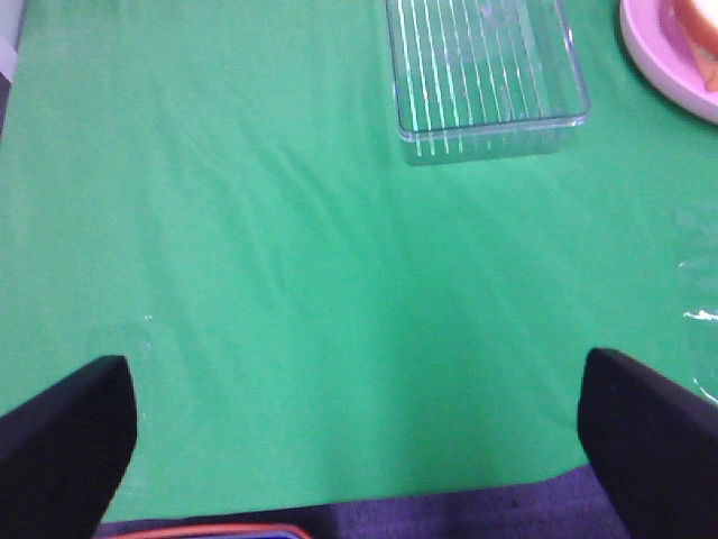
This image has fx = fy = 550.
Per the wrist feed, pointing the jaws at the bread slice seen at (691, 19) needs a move up.
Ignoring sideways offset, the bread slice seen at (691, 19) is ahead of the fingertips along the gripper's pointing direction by 36cm.
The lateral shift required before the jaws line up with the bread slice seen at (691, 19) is 26cm right.
